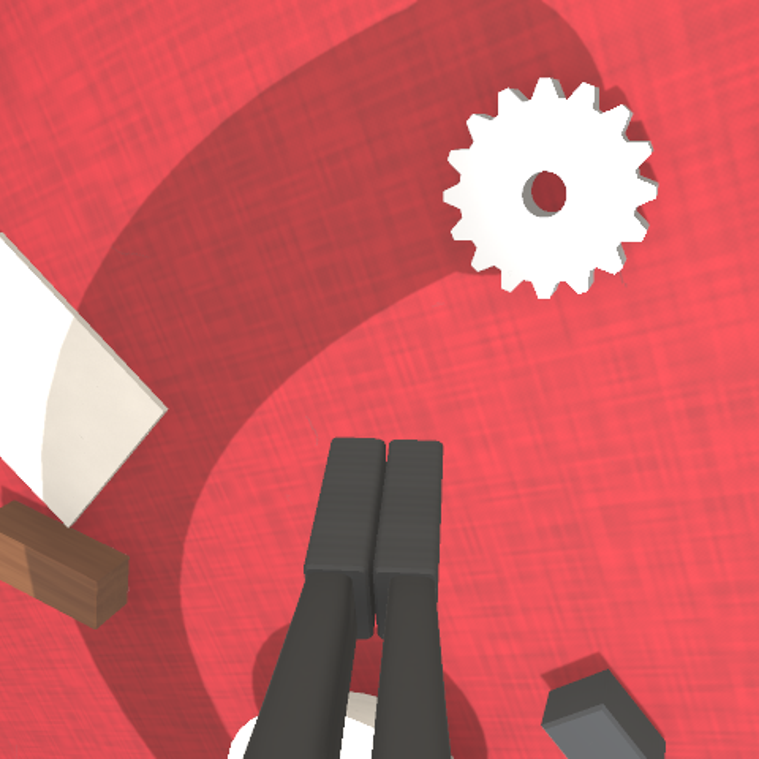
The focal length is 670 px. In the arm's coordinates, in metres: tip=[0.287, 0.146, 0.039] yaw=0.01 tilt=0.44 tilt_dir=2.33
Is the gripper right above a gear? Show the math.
Gear: at (587, 177)
Spot straight below the gripper: (523, 317)
Error right in the picture ≈ 0.017 m
Error up in the picture ≈ 0.045 m
Picture right, in the arm's axes = (cos(yaw), sin(yaw)) = (cos(0.01), sin(0.01)) = (1.000, 0.010)
Picture up, in the arm's axes = (-sin(yaw), cos(yaw)) = (-0.010, 1.000)
Move = error right * picture right + error up * picture up = 0.017 * (1.000, 0.010) + 0.045 * (-0.010, 1.000) = (0.017, 0.045) m
Target = tip + move = (0.287, 0.146) + (0.017, 0.045) = (0.304, 0.191) m
Distance to move = sqrt(0.017^2 + 0.045^2) = 0.048 m
Lined up (within 0.02 m)? 0.048 >= 0.02, so no
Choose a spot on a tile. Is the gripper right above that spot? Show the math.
Tile: at (41, 383)
Spot straight below the gripper: (523, 317)
Error right in the picture ≈ -0.210 m
Error up in the picture ≈ -0.055 m
Picture right, in the arm's axes = (cos(yaw), sin(yaw)) = (cos(0.01), sin(0.01)) = (1.000, 0.010)
Picture up, in the arm's axes = (-sin(yaw), cos(yaw)) = (-0.010, 1.000)
Move = error right * picture right + error up * picture up = -0.210 * (1.000, 0.010) + (-0.055) * (-0.010, 1.000) = (-0.209, -0.057) m
Target = tip + move = (0.287, 0.146) + (-0.209, -0.057) = (0.078, 0.089) m
Distance to move = sqrt((-0.209)^2 + (-0.057)^2) = 0.217 m
Lined up (within 0.02 m)? 0.217 >= 0.02, so no
